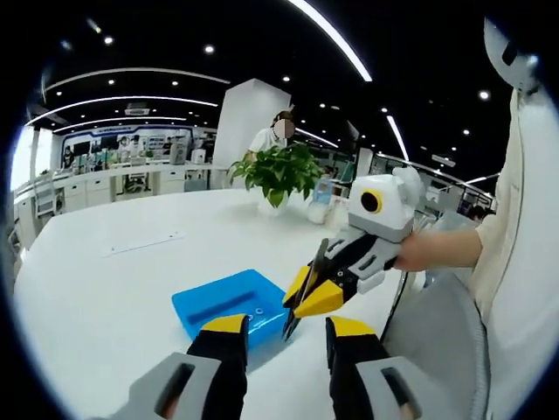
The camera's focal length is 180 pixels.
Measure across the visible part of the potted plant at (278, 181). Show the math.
Actual size: about 23.3 cm
Opposite edges: (263, 150), (287, 200)
Apparent size = sqrt((287 - 263)^2 + (200 - 150)^2) = 55 px
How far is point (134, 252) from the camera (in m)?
0.356
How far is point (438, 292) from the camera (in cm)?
23.5
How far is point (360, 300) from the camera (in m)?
0.372
